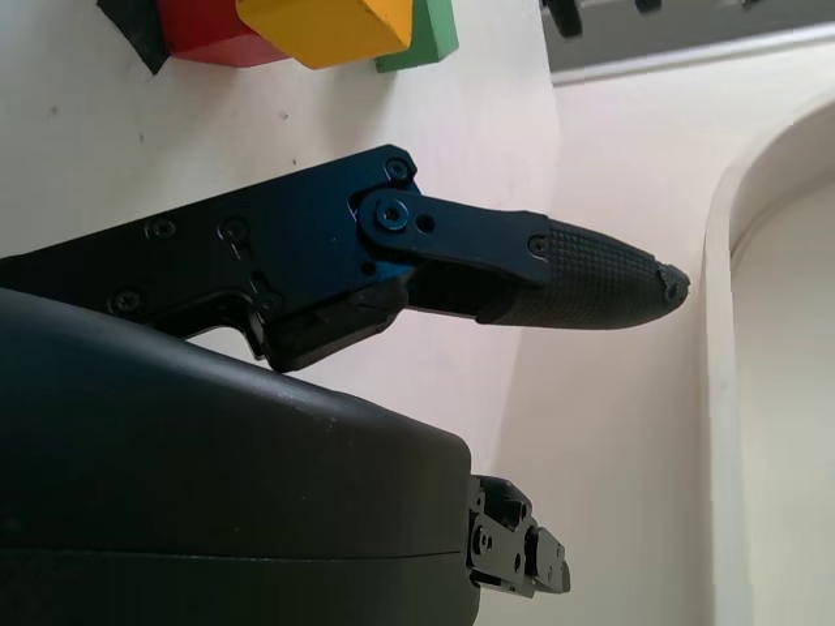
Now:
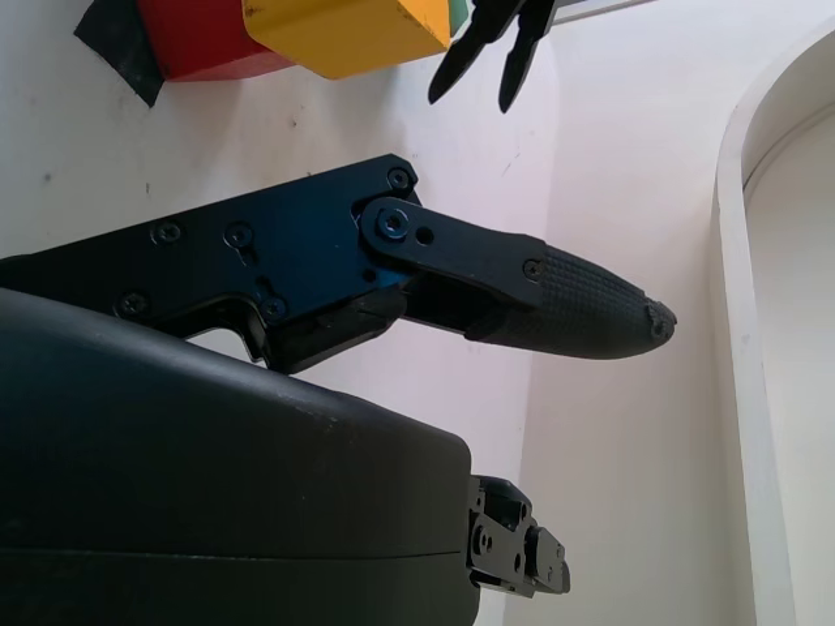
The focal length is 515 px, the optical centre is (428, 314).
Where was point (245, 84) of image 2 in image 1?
[242, 71]
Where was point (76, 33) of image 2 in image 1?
[98, 4]
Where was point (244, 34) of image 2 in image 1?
[237, 18]
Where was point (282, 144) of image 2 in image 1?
[272, 130]
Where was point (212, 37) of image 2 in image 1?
[211, 20]
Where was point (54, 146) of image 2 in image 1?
[64, 89]
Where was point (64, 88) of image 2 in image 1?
[80, 44]
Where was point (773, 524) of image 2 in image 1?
[735, 569]
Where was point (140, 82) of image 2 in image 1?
[147, 54]
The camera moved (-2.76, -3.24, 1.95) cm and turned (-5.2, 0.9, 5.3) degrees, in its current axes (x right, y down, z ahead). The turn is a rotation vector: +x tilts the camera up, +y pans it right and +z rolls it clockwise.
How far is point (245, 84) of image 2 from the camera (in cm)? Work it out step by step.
Same point in image 1: (242, 71)
Lens distortion: small
Corrected for the turn = (242, 71) rotated by (5.2, -0.9, -5.3) degrees = (199, 29)
Disparity in y = 29 − 84 = -55 px
Pixels from centre = 29 − 314 = -285 px
Depth = (focal length × move down − pixels from centre × move ahead) / disparity = (515 × (-3.24) − (-285) × 1.95) / (-55) = (-1668.6 − (-555.75)) / (-55) = -1112.85 / (-55) = 20.2 cm
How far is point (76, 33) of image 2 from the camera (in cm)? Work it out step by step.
Same point in image 1: (98, 4)
Lens distortion: small
Corrected for the turn = (98, 4) rotated by (5.2, -0.9, -5.3) degrees = (35, -32)
Disparity in y = -32 − 33 = -65 px
Pixels from centre = -32 − 314 = -346 px
Depth = (focal length × move down − pixels from centre × move ahead) / disparity = (515 × (-3.24) − (-346) × 1.95) / (-65) = (-1668.6 − (-674.7)) / (-65) = -993.9 / (-65) = 15.3 cm
